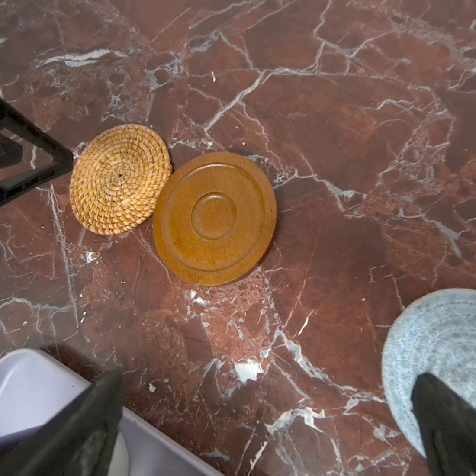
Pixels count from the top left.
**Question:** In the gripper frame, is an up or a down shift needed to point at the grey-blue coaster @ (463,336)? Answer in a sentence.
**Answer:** For pointing at the grey-blue coaster @ (463,336), the required vertical shift in the gripper's frame is down.

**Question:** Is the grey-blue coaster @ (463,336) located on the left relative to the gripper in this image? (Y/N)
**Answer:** N

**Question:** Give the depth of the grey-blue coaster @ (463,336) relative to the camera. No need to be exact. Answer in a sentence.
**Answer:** The grey-blue coaster @ (463,336) is at a depth of 195 millimetres.

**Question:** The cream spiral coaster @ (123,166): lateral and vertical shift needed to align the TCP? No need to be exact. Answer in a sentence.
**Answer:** Aligning the claw with the cream spiral coaster @ (123,166) in the tool frame takes 133 millimetres left and 1 millimetre up.

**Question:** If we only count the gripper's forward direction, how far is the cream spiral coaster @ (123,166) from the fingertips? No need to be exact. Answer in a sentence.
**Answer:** Counting only the direction the gripper points, the cream spiral coaster @ (123,166) is ahead of the jaw tips by 215 millimetres.

